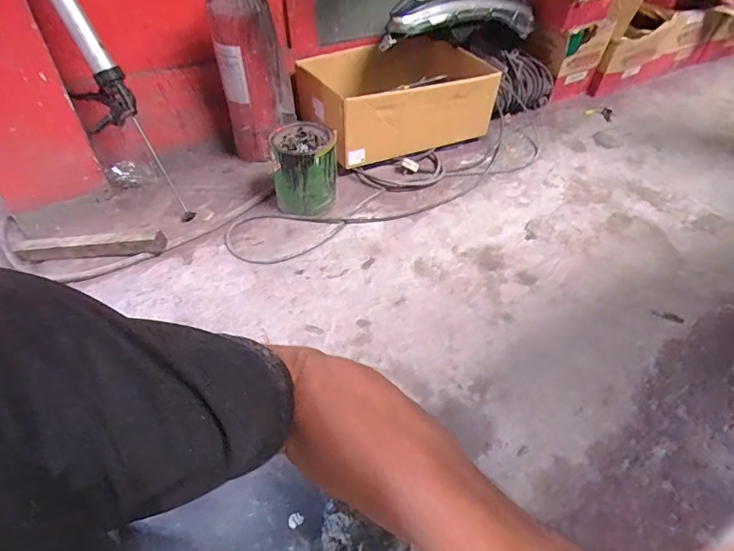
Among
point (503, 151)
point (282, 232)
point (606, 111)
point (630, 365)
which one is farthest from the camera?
point (606, 111)

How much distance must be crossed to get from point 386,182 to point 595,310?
63.6cm

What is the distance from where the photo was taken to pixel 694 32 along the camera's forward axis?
5.585 ft

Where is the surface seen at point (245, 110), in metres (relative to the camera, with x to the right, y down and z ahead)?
(-0.325, -0.441, 1.193)

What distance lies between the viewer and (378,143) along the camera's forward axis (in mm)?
1310

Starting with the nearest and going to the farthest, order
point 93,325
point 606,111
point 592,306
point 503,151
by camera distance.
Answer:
1. point 93,325
2. point 592,306
3. point 503,151
4. point 606,111

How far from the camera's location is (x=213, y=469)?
0.24 m

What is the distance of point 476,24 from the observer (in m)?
1.35

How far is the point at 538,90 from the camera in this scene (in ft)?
4.97

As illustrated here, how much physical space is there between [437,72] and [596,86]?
0.64 metres

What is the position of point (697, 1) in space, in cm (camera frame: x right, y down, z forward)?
(113.9, -94.5, 154.2)

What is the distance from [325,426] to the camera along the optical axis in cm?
27.3

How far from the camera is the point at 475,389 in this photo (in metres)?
0.83

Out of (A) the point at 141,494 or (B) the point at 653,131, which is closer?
(A) the point at 141,494

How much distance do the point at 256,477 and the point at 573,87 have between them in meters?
1.73

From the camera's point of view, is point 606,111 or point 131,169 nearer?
point 131,169

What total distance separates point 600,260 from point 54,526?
1136 mm

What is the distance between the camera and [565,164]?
136.2cm

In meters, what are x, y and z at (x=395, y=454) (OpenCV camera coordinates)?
(0.015, 0.096, 0.240)

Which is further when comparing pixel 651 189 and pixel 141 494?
pixel 651 189

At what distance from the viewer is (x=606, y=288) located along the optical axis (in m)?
1.02

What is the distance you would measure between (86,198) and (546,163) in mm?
1318

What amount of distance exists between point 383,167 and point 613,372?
80.7cm
